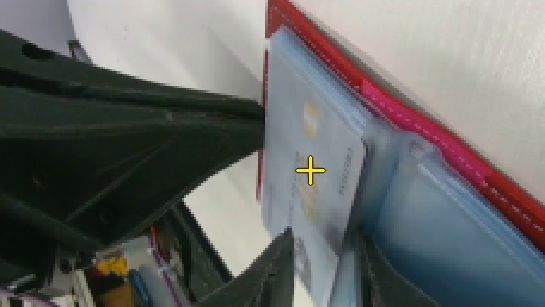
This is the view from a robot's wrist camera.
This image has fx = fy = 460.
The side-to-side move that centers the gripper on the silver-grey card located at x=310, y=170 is 0.004 m left.
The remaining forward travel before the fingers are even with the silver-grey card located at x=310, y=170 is 0.020 m.
